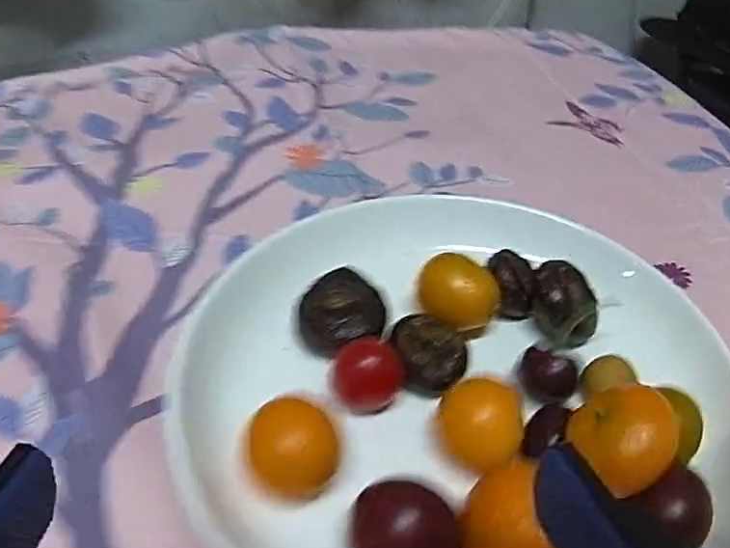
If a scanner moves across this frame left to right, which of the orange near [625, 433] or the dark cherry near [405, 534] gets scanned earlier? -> the dark cherry
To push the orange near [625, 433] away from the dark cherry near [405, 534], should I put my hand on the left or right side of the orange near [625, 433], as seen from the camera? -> left
